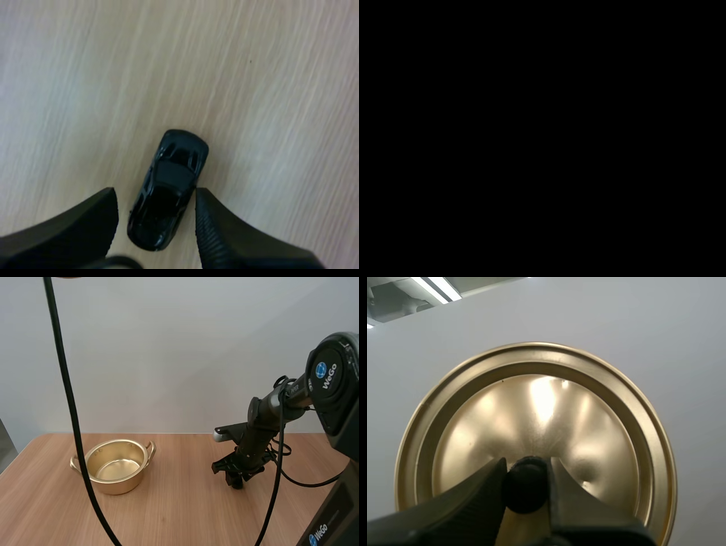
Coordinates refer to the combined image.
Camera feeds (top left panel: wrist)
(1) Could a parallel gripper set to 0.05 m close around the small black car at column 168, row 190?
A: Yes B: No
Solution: A
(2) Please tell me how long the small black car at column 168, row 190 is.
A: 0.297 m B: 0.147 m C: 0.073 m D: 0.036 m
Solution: C
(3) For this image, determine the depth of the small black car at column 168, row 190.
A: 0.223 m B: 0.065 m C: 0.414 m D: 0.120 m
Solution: D
